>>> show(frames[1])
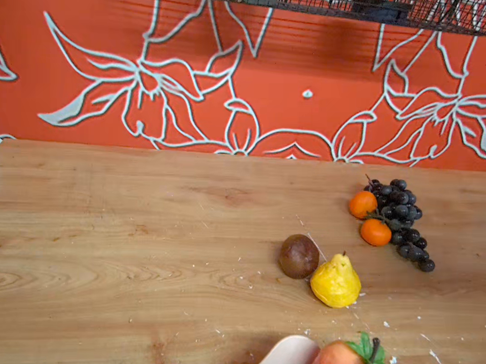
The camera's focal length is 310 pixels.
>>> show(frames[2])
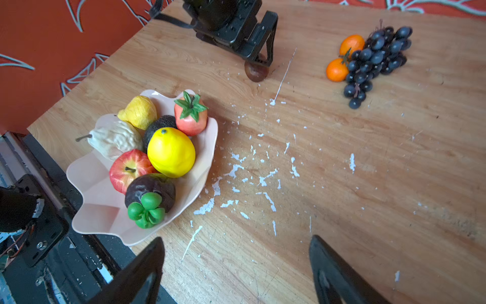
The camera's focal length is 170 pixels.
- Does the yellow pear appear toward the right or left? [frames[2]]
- Left
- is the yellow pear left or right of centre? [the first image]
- Right
